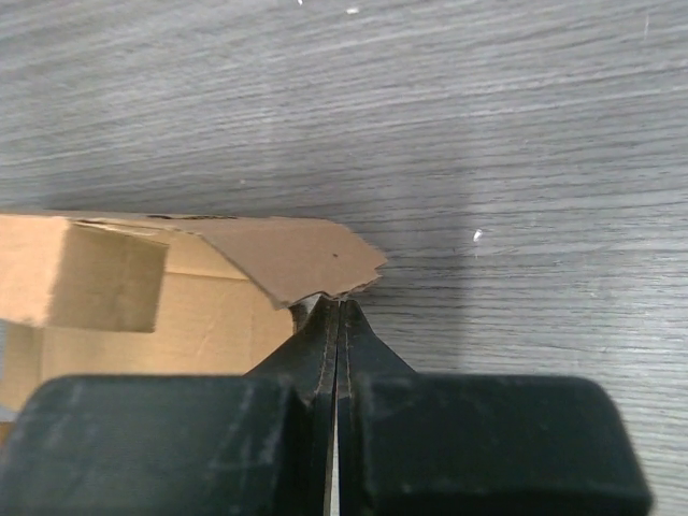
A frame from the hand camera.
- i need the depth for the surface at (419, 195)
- 5.7 in
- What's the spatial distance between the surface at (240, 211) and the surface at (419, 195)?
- 2.8 in
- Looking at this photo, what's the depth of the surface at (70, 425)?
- 1.3 in
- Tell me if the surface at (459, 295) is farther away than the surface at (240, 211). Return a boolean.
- False
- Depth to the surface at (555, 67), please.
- 5.1 in
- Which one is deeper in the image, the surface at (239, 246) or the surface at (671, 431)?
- The surface at (671, 431)
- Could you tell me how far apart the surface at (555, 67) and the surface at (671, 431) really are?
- 4.5 in
